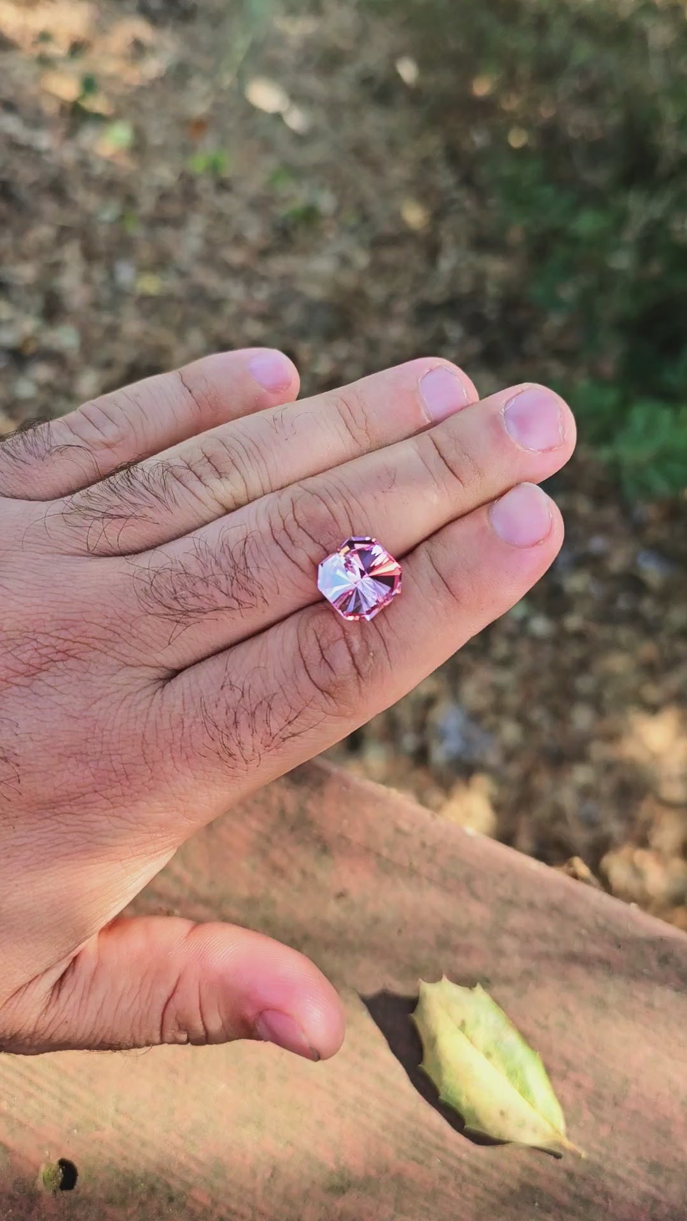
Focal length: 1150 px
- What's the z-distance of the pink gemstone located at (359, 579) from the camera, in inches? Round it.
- I'd estimate 9 in.
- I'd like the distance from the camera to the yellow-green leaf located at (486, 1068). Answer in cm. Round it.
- Around 21 cm.
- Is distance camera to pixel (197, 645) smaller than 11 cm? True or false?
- False.
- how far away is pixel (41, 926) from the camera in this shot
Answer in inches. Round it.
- About 8 in.
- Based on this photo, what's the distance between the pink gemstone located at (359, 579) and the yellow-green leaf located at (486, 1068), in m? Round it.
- Close to 0.09 m.
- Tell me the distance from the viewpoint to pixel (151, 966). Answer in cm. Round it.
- Roughly 21 cm from the viewpoint.
